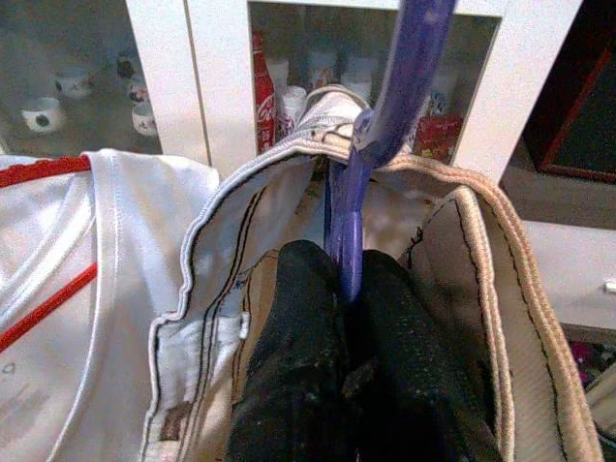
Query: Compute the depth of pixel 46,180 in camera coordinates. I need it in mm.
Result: about 250 millimetres
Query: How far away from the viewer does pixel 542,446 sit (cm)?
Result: about 7.8 centimetres
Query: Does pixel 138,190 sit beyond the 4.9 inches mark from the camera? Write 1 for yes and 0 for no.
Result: 1
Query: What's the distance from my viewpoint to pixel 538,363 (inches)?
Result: about 3.2 inches
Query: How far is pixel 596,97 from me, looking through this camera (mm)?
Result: about 452 millimetres
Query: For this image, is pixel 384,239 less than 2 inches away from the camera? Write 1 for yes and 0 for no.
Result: 0
